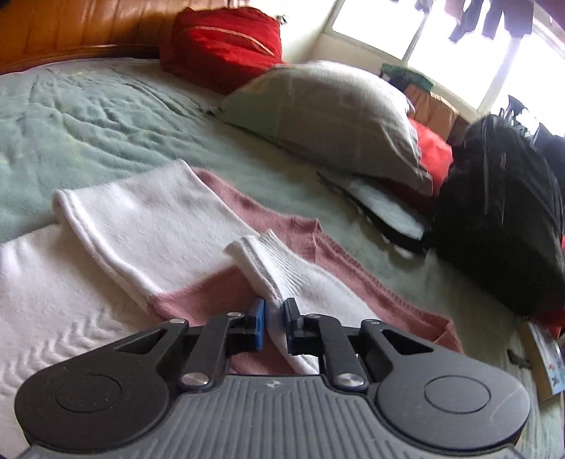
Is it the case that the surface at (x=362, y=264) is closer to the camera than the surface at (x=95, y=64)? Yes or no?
Yes

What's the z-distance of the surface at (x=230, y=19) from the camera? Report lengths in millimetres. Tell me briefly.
Looks like 711 mm.

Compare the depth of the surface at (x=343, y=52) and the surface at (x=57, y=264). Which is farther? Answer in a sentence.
The surface at (x=343, y=52) is the more distant one.

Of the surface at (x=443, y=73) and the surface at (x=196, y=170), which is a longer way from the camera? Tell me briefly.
Looks like the surface at (x=443, y=73).

